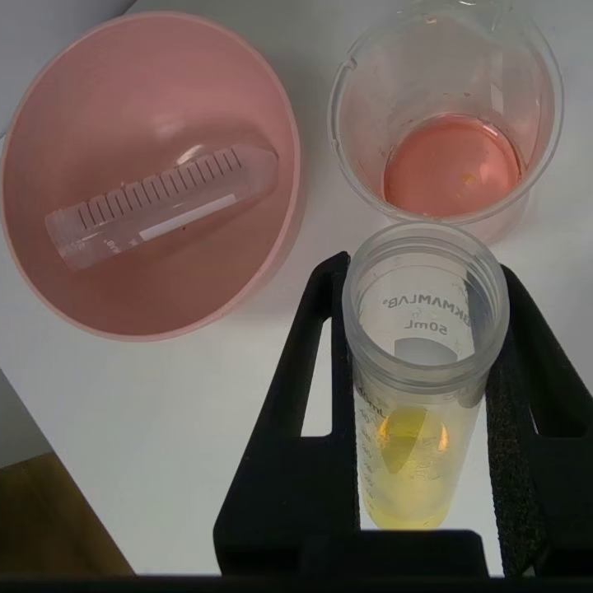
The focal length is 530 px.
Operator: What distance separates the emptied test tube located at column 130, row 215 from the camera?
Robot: The camera is 25.7 centimetres from the emptied test tube located at column 130, row 215.
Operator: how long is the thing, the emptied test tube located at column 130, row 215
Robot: I make the emptied test tube located at column 130, row 215 about 11.5 centimetres.
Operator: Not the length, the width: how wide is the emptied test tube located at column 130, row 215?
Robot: 2.7 centimetres wide.
